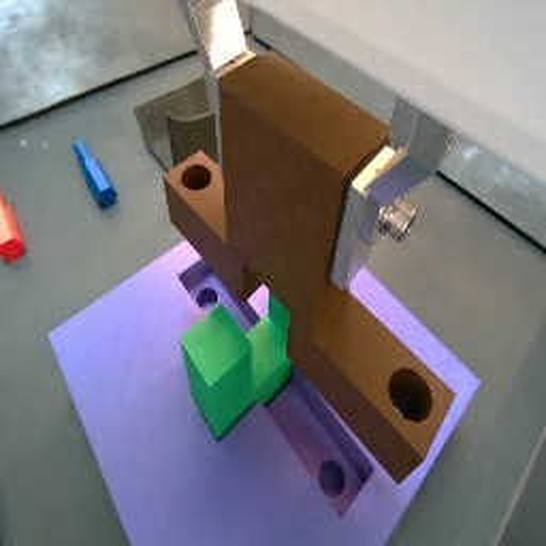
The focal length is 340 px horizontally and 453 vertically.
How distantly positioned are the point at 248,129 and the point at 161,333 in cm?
16.2

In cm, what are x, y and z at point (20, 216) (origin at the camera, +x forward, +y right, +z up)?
(38.7, -28.8, 5.2)

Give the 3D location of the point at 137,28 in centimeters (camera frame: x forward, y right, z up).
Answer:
(55.4, -21.6, 31.0)

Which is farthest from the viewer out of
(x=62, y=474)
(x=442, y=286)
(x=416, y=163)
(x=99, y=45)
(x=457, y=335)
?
(x=99, y=45)

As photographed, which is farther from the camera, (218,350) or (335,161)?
(218,350)

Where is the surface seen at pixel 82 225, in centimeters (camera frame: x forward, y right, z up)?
(38.3, -21.3, 4.4)

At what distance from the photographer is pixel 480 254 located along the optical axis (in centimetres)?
38.1

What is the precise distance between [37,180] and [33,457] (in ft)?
0.91

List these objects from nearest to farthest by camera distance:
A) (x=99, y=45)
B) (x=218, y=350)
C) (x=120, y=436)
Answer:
(x=218, y=350) < (x=120, y=436) < (x=99, y=45)

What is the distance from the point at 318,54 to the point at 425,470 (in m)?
0.52

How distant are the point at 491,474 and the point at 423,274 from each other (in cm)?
15.7

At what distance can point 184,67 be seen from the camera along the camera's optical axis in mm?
582

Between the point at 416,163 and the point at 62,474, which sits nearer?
the point at 416,163

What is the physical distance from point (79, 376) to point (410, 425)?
0.21 meters

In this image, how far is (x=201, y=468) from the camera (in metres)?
0.21

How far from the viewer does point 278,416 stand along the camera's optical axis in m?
0.25

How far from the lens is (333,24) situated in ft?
0.24

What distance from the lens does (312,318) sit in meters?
0.15

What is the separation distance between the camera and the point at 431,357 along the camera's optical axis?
0.25 m

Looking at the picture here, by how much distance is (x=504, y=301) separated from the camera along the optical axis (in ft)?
1.15

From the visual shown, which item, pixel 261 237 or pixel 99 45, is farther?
pixel 99 45

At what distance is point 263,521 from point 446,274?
28.5 cm

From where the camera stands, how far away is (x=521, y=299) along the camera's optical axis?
13.80 inches
